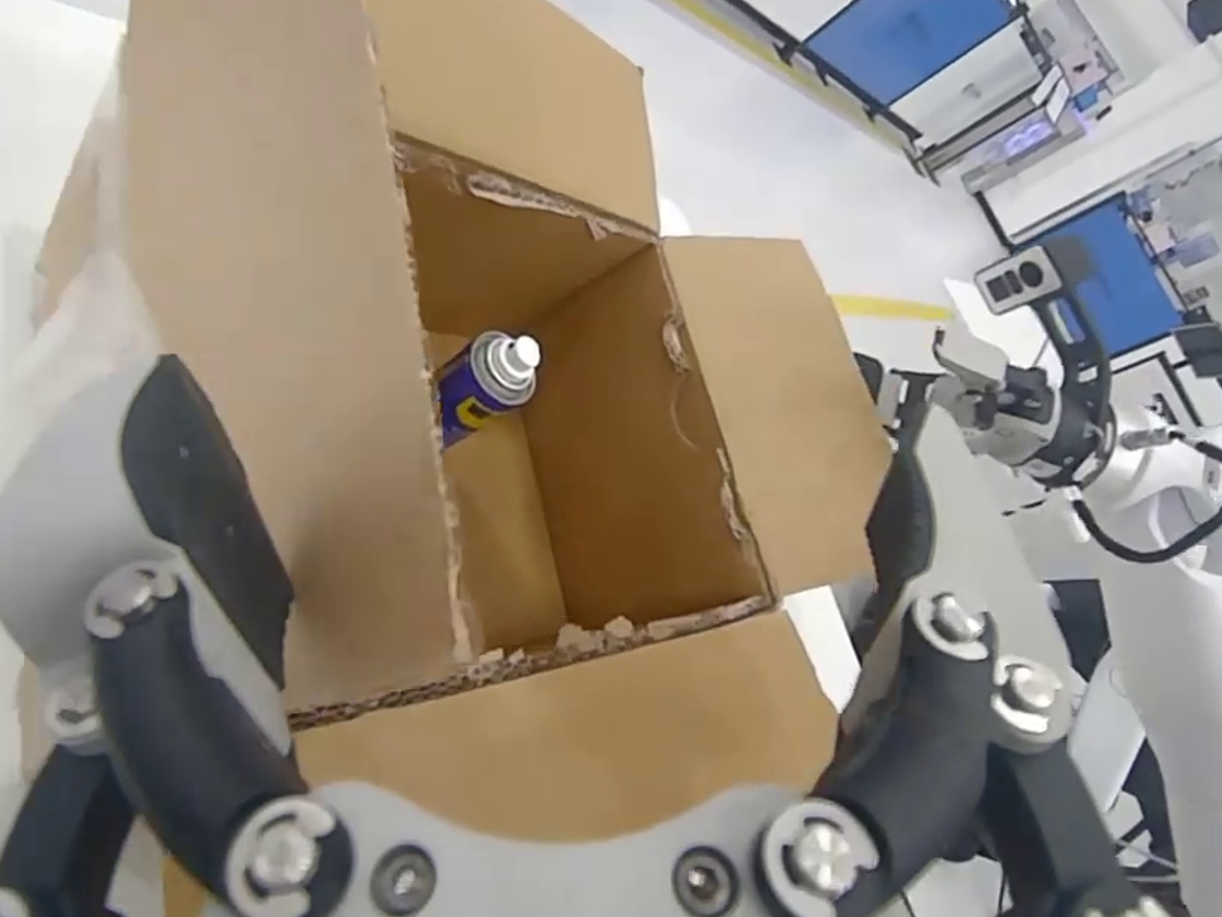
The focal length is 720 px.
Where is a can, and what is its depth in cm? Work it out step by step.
Pixel: (484, 388)
Edges: (463, 348), (502, 415)
Size in the image = √((502 − 463)² + (415 − 348)²) = 78 px
True size ≈ 4.3 cm
Depth = focal length × true size ÷ size in the image = 720 × 4.3 ÷ 78 = 39.7 cm
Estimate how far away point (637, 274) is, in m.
0.455
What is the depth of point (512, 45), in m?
0.386
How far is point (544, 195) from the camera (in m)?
0.389
